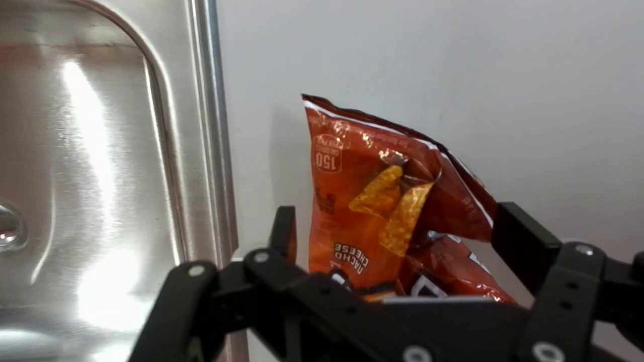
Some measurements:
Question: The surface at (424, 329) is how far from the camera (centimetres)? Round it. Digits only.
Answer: 9

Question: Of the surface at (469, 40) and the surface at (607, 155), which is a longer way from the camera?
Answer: surface at (607, 155)

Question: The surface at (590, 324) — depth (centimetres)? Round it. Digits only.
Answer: 8

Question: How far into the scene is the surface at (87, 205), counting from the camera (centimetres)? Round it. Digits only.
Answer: 33

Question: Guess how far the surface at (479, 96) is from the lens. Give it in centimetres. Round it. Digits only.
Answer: 25

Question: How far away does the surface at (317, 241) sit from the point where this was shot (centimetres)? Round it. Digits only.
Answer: 21

